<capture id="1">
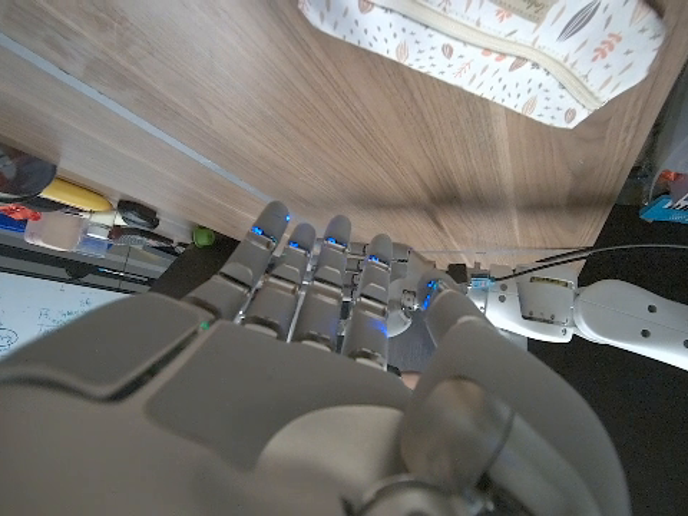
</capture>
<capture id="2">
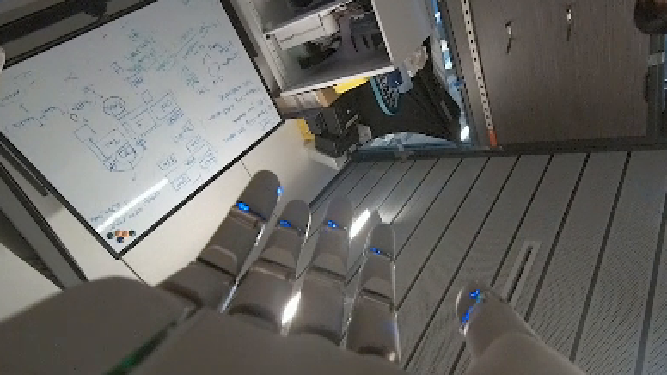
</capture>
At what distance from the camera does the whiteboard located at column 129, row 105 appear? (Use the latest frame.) The camera is 192.5 cm from the whiteboard located at column 129, row 105.
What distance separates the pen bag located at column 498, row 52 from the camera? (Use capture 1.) The camera is 19.2 cm from the pen bag located at column 498, row 52.
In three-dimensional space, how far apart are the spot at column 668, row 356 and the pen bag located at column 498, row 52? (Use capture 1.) It's about 34.8 cm.
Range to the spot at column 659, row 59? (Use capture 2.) About 160.2 cm.
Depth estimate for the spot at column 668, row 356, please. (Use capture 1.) Somewhere near 30.4 cm.
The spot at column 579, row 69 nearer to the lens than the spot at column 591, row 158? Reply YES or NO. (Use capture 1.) YES
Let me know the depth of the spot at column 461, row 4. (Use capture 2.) 203.7 cm from the camera.
